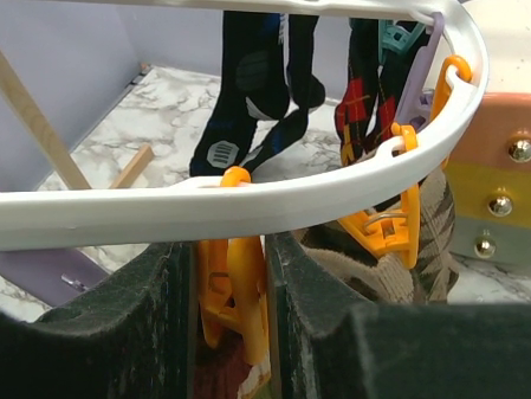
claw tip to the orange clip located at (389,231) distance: 7 cm
